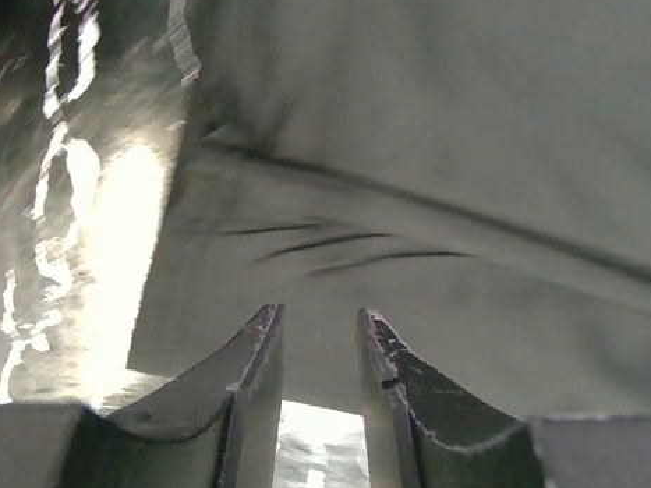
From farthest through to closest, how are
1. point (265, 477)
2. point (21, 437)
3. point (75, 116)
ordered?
point (75, 116)
point (265, 477)
point (21, 437)

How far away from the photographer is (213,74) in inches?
7.68

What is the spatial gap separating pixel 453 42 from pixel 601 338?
14.0 centimetres

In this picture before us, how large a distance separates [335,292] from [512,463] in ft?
0.594

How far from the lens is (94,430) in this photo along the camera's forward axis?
0.127ft

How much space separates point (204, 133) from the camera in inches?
7.86

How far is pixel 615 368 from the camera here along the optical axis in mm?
237

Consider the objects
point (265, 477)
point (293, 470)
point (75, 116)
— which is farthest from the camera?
point (293, 470)

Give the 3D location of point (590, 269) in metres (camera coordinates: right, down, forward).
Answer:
(0.110, 0.011, 0.224)

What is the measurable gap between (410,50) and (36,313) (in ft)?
0.571

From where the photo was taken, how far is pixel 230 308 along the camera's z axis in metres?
0.217

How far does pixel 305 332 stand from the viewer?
22.2cm

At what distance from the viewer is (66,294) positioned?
210mm

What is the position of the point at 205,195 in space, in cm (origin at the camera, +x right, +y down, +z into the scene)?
(-4.5, -1.8, 20.5)

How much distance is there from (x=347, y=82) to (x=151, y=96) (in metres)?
0.071

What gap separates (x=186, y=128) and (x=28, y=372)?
0.118m

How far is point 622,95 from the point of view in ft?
0.680

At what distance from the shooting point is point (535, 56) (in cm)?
20.1

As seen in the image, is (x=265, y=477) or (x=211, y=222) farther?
(x=211, y=222)

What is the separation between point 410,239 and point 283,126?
0.066m

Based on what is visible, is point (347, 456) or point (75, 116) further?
point (347, 456)

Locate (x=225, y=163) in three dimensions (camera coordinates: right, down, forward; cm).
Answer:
(-3.7, -3.0, 20.3)

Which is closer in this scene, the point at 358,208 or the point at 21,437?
the point at 21,437
